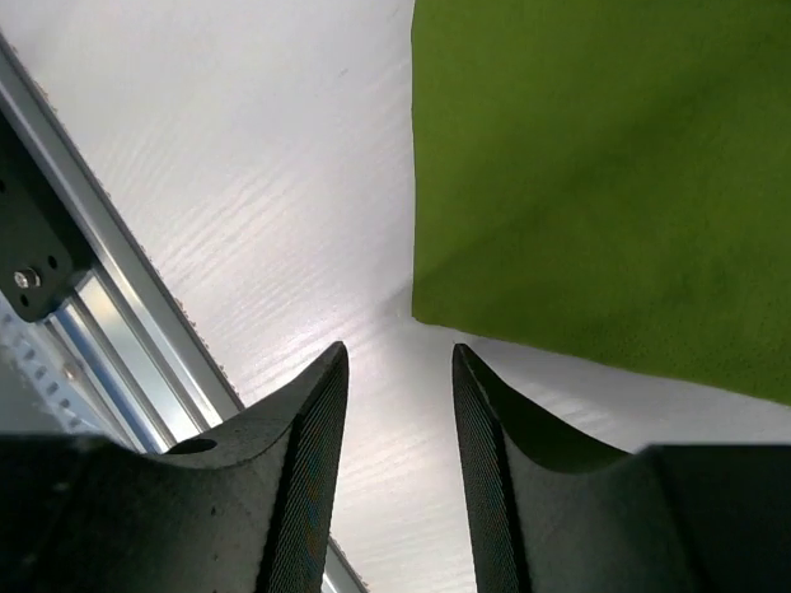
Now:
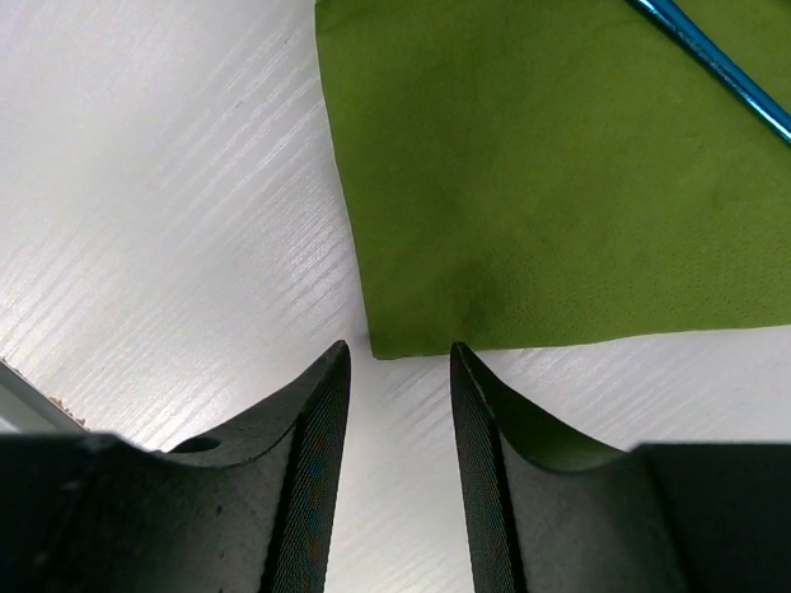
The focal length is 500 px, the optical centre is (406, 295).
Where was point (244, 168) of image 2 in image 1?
[337, 131]
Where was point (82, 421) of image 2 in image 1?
[191, 324]
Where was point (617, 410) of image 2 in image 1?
hidden
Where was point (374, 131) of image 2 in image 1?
[457, 112]
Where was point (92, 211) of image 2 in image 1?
[217, 151]
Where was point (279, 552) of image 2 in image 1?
on the gripper
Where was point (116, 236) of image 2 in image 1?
[232, 175]
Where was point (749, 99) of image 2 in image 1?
out of view
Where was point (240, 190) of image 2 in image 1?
[331, 151]
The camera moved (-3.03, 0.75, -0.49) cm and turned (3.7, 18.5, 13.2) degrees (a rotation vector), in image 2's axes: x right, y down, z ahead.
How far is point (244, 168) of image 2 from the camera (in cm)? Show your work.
Match in image 1: (337, 131)
Lens distortion: small
Without the rotation = (337, 131) rotated by (-3.7, -18.5, -13.2) degrees = (125, 191)
Shift in x = 125 - 244 = -119 px
Pixels from centre = 125 - 406 = -281 px
Depth = (focal length * move right - pixels from centre * move ahead) / shift = (500 * (-3.03) - (-281) * (-0.49)) / (-119) = (-1515 - 137.69) / (-119) = -1652.69 / (-119) = 13.9 cm
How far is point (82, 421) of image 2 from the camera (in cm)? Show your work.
Match in image 1: (191, 324)
Lens distortion: small
Without the rotation = (191, 324) rotated by (-3.7, -18.5, -13.2) degrees = (-22, 449)
Shift in x = -22 - 82 = -104 px
Pixels from centre = -22 - 406 = -428 px
Depth = (focal length * move right - pixels from centre * move ahead) / shift = (500 * (-3.03) - (-428) * (-0.49)) / (-104) = (-1515 - 209.72) / (-104) = -1724.72 / (-104) = 16.6 cm
